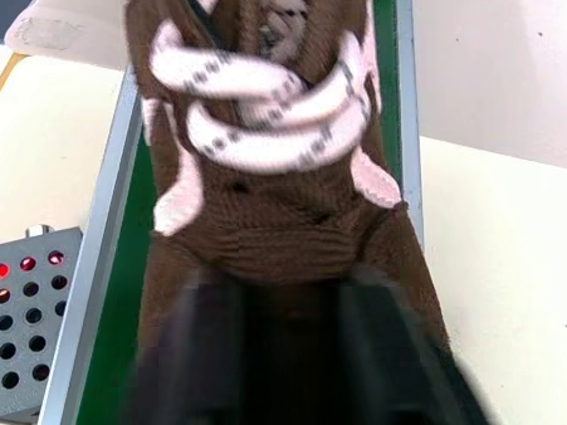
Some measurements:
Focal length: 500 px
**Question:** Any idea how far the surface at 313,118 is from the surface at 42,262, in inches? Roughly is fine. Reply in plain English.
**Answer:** The vector from the surface at 313,118 to the surface at 42,262 has a length of 6 in.

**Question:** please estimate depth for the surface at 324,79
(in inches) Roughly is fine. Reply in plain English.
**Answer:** The camera is separated from the surface at 324,79 by 3 in.

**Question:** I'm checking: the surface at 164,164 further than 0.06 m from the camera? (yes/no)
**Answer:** yes

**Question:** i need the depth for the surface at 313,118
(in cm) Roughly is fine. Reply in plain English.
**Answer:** The estimated depth of the surface at 313,118 from the camera is 8 cm.

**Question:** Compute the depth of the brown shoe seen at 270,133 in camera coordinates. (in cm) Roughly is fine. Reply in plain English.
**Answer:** The camera is separated from the brown shoe seen at 270,133 by 8 cm.

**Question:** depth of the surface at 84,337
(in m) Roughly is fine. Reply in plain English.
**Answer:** The surface at 84,337 sits 0.14 m from the camera.

